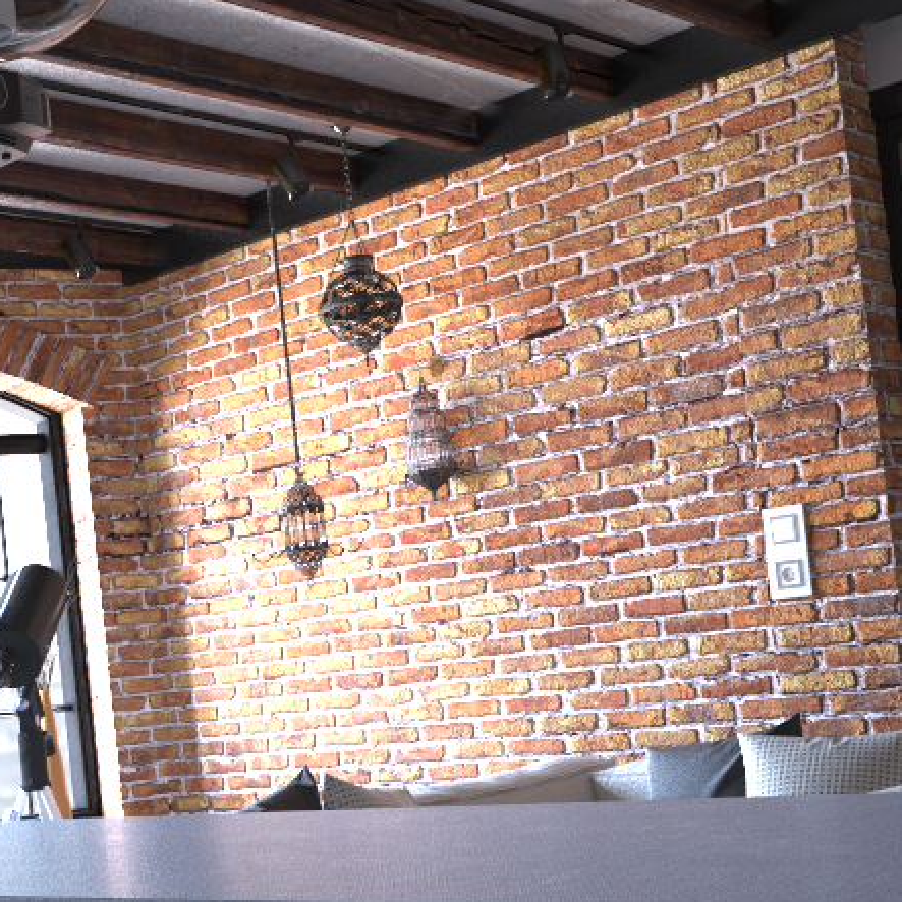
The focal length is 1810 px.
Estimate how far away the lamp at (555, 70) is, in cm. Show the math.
Edge pixels: (560, 29), (546, 102)
Real size ≈ 20.4 cm
Size in the image = √((560 − 546)² + (102 − 29)²) = 74 px
Depth = focal length × real size / size in the image = 1810 × 20.4 / 74 = 499.0 cm
